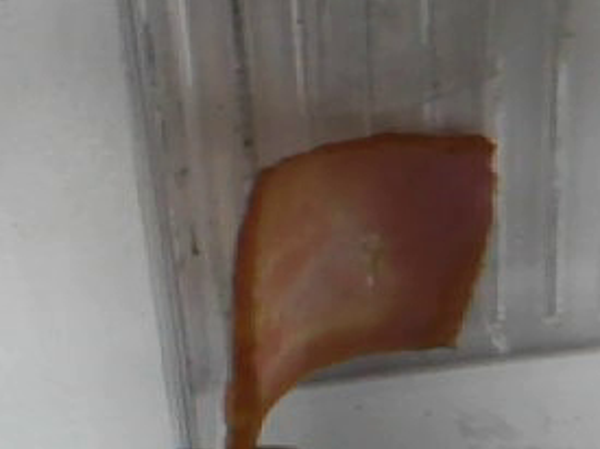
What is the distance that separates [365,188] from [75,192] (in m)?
0.052

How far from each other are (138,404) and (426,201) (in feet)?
0.231

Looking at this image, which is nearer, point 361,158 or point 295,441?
point 361,158

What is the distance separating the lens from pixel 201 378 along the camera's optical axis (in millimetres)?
212

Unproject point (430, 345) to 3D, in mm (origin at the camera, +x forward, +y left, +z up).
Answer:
(208, -25, -23)

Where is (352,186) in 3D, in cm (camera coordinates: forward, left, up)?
(18.8, -0.9, 0.7)

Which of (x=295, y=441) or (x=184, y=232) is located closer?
(x=184, y=232)

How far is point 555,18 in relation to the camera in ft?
0.625

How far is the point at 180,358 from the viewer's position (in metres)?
0.210

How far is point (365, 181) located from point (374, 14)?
29 millimetres

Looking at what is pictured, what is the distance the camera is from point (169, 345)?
0.683 ft

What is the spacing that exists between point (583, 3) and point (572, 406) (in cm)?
8.3

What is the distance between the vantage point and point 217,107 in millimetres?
189

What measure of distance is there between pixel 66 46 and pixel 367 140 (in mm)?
55

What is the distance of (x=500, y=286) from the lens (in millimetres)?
210

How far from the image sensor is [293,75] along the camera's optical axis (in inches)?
7.41

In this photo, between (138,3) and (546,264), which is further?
(546,264)

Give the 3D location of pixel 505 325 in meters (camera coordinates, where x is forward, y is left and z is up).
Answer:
(0.214, -0.040, -0.020)

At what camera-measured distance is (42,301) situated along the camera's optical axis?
20.1 centimetres

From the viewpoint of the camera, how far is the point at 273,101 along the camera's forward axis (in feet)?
0.622

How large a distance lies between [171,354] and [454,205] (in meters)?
0.062
